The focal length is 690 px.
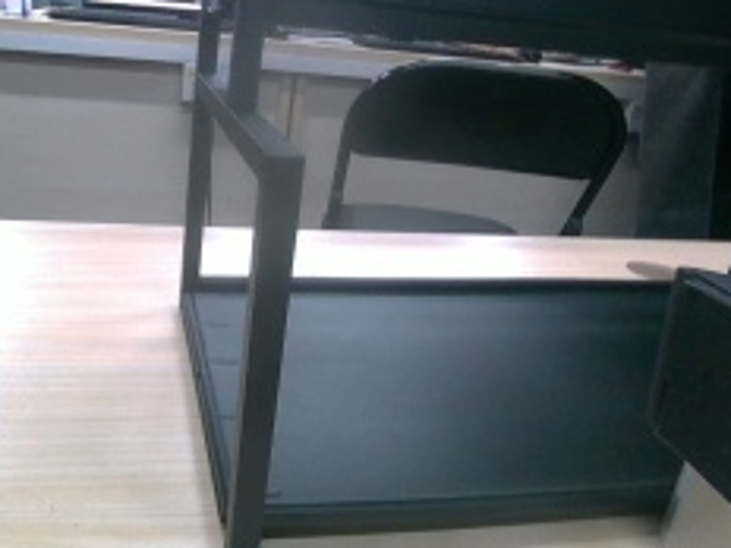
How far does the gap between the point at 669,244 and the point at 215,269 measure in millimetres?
520

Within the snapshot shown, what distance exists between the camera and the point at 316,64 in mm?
1732

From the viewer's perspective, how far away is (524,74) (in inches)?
46.38

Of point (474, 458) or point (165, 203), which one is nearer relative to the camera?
point (474, 458)

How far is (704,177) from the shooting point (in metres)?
1.703

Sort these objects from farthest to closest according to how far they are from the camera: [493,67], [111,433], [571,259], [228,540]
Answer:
[493,67], [571,259], [111,433], [228,540]

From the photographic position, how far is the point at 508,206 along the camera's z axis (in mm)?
2066

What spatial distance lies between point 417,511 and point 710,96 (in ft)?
5.352

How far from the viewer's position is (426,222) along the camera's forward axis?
1491 millimetres

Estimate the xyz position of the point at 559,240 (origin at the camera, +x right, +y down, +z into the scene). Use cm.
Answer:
(19.3, -3.5, 74.1)

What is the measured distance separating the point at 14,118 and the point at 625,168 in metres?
1.641

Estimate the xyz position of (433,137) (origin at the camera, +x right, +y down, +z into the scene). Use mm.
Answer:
(114, -242, 1236)

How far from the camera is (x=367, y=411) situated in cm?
34.7

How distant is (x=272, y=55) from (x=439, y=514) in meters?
1.571

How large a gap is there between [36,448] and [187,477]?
2.80 inches

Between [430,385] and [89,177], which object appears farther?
[89,177]

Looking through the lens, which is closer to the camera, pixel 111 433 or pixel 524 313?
pixel 111 433

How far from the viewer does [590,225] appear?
84.77 inches

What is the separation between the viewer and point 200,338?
38.9cm

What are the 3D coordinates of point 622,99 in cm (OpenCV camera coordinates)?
(68.0, -47.4, 196.2)

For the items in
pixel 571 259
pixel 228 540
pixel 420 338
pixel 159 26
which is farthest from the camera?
pixel 159 26

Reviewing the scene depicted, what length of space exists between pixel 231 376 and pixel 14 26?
1.442m

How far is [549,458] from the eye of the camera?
0.335 m
